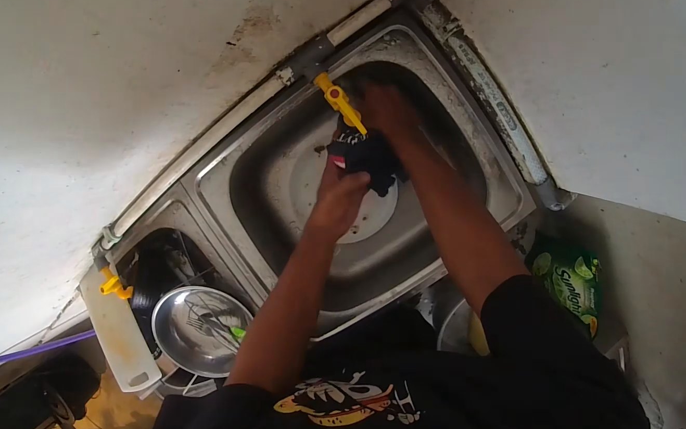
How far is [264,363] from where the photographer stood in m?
0.343

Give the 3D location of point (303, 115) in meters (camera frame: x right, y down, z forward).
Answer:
(-0.081, -0.206, 0.645)

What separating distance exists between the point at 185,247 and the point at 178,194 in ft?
0.531

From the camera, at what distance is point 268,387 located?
0.340 meters

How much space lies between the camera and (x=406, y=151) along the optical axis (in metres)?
0.435

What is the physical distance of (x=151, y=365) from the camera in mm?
505

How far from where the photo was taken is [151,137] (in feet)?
1.072

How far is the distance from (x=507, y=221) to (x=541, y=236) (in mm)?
174

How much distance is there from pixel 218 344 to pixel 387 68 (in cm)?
66.4

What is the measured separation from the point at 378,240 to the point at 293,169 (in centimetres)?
23.2

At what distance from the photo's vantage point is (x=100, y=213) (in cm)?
40.5

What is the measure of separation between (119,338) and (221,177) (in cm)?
43.7

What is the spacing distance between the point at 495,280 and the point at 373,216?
364 millimetres

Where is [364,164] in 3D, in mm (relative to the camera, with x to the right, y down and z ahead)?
(32, -71, 458)

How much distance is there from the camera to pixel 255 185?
60.8 cm

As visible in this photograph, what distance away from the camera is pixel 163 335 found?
555 millimetres

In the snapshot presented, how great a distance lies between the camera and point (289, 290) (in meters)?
0.397

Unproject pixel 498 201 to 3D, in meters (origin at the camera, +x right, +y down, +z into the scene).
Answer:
(0.267, -0.019, 0.504)
